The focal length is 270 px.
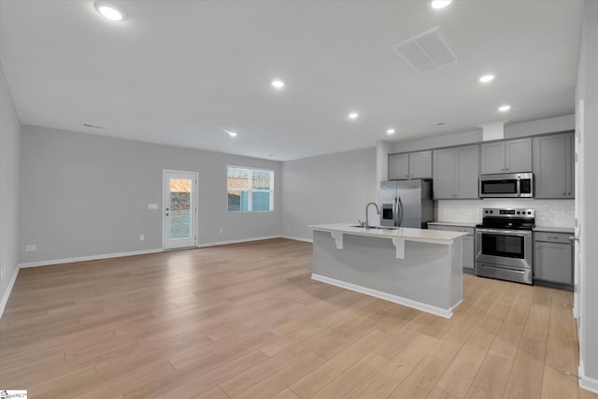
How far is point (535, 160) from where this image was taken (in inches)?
172

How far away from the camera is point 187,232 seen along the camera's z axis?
7.21 metres

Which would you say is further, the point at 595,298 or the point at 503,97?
the point at 503,97

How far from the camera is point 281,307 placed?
323 centimetres

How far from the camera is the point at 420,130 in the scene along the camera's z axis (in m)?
5.24

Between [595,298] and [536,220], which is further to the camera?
[536,220]

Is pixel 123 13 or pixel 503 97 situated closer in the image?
pixel 123 13

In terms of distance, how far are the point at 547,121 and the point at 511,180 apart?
105cm

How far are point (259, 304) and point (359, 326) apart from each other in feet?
4.09

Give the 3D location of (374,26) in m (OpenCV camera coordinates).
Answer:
(0.60, -1.37, 2.16)

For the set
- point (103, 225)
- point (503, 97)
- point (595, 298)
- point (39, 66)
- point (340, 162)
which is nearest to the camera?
point (595, 298)

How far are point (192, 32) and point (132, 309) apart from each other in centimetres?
302

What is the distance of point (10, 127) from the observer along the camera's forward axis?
11.9 feet

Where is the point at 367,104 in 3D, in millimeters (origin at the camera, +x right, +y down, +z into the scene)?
(985, -1367, 3904)

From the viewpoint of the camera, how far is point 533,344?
2459mm

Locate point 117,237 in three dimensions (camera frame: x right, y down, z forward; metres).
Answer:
(-4.05, 0.85, 6.06)

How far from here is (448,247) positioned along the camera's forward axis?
2.98 metres

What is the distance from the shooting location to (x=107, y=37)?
2.32 metres

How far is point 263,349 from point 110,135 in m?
5.83

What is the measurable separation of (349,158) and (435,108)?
139 inches

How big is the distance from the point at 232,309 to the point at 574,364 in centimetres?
312

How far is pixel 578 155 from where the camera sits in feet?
7.93

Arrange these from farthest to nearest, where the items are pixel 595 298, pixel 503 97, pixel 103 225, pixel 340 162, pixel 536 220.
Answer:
pixel 340 162, pixel 103 225, pixel 536 220, pixel 503 97, pixel 595 298
